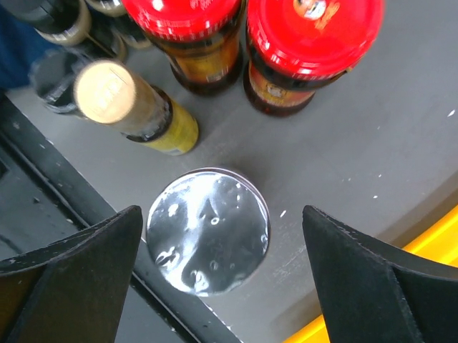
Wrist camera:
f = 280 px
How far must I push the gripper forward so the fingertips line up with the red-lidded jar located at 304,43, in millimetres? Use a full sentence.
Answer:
The forward distance from the fingertips along the gripper's pointing direction to the red-lidded jar located at 304,43 is 54 millimetres.
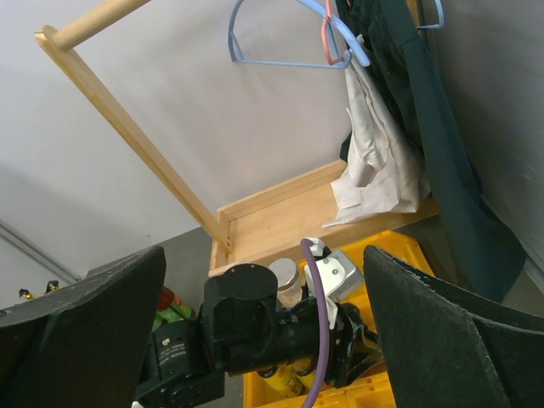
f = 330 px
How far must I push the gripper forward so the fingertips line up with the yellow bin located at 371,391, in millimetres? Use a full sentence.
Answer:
The forward distance from the fingertips along the gripper's pointing direction to the yellow bin located at 371,391 is 11 millimetres.
